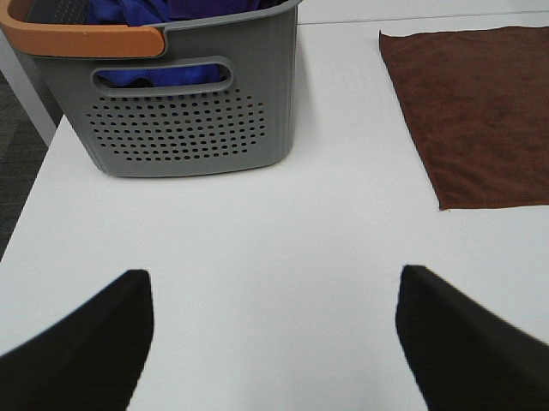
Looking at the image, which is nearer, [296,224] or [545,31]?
[296,224]

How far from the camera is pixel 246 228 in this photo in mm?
437

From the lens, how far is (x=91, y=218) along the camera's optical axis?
0.453m

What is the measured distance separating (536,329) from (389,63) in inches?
15.39

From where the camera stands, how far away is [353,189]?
1.524ft

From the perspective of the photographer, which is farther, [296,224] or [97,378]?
[296,224]

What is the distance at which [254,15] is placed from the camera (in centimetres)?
32.3

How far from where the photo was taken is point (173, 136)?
0.425m

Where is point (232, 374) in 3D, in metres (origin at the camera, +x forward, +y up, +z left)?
(0.344, -0.152, 0.032)

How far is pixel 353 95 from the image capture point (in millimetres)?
569

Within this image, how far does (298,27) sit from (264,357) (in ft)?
1.709

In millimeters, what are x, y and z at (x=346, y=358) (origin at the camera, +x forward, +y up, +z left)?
(349, -141, -61)

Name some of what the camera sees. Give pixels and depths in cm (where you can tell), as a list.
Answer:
- orange handle (87, 38): 32.6 cm
- purple-blue cloth (129, 11)
- grey perforated plastic laundry basket (190, 120): 40.8 cm

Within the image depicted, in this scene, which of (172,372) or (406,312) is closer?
(406,312)

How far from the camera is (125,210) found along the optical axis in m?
0.458

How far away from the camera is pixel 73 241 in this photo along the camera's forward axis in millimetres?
435

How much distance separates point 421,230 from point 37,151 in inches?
63.20

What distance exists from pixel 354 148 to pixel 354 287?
18.2cm
